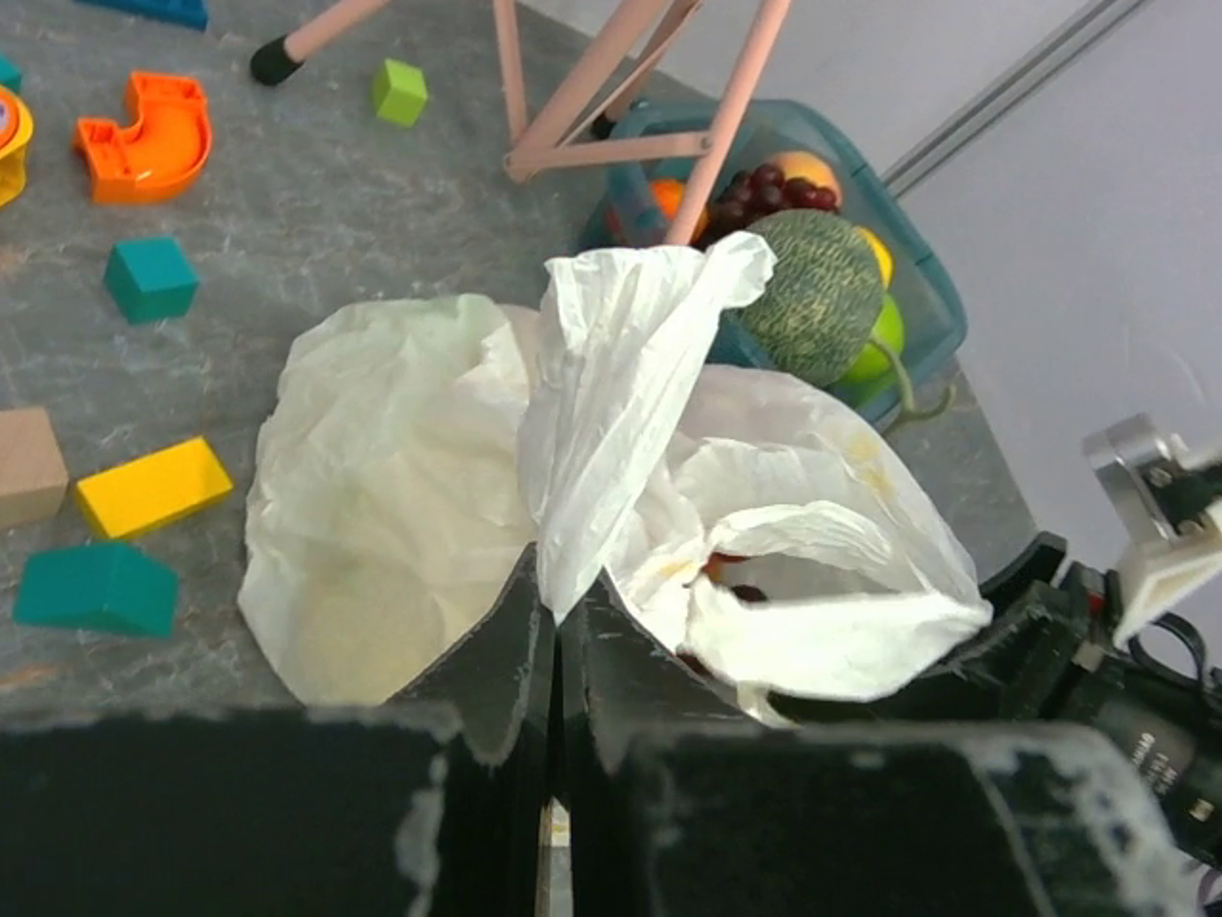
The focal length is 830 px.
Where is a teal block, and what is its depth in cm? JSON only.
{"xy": [151, 281], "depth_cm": 33.6}
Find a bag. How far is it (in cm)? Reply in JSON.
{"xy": [478, 419], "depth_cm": 26.7}
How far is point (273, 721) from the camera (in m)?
0.034
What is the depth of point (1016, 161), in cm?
87.9
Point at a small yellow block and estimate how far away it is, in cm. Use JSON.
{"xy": [151, 491], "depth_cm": 31.0}
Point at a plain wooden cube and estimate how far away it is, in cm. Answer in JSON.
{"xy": [4, 476], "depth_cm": 26.7}
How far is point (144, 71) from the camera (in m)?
0.414
